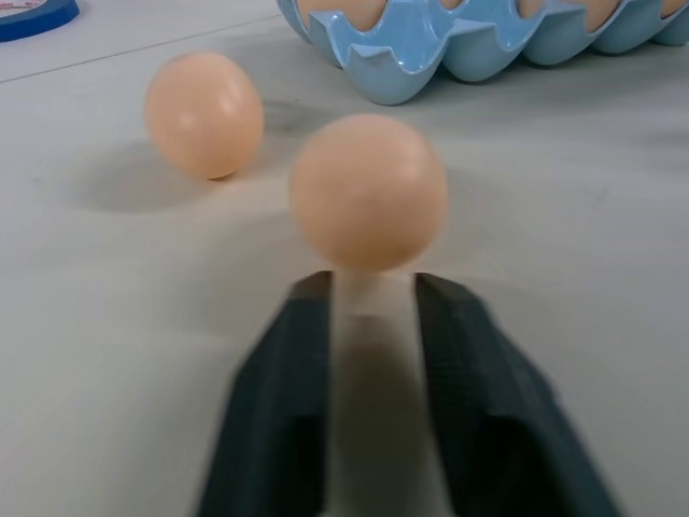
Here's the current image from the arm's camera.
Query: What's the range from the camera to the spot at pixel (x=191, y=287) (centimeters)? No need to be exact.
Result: 11
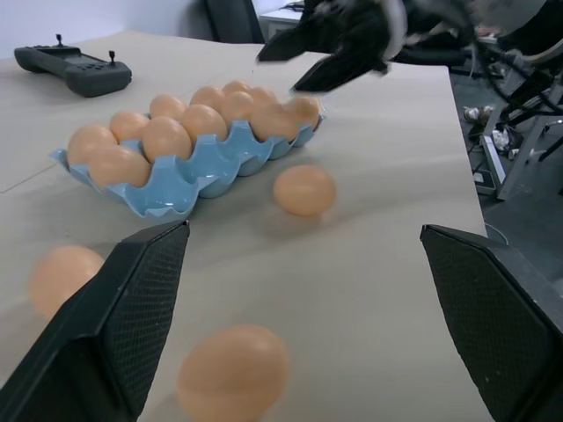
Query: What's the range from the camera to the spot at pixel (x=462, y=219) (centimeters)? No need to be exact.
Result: 28
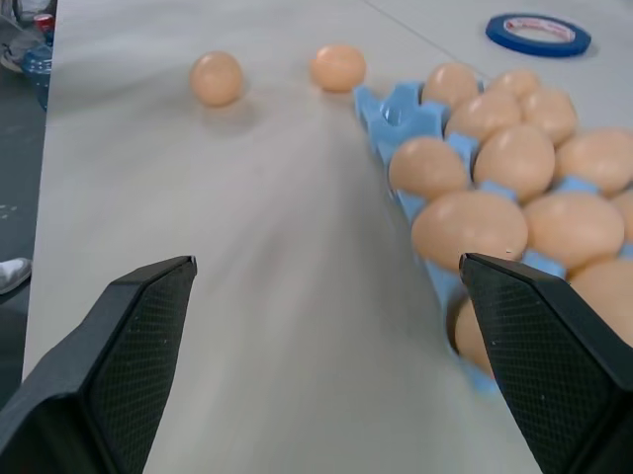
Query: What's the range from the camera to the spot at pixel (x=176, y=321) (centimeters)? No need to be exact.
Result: 9
